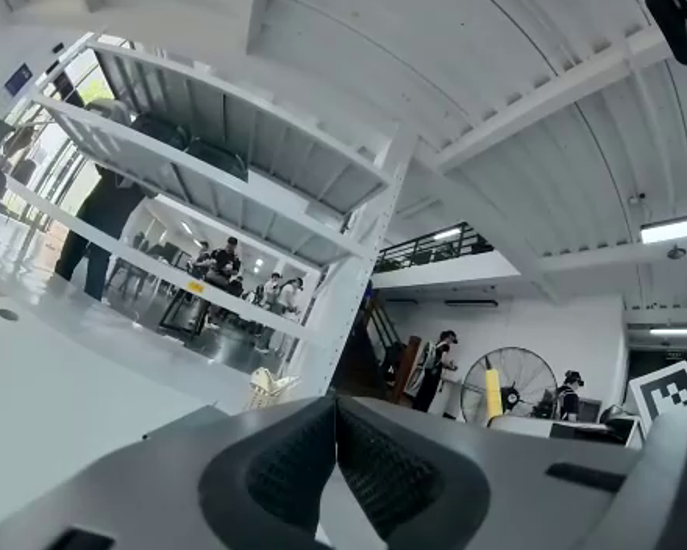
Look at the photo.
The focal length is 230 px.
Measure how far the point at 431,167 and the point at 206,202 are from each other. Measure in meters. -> 1.940 m
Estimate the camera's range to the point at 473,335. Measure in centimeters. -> 471.2 cm
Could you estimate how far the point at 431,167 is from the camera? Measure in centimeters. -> 209.0 cm
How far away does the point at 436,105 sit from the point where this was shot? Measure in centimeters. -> 171.1 cm
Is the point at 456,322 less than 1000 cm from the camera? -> yes
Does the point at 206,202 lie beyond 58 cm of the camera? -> yes
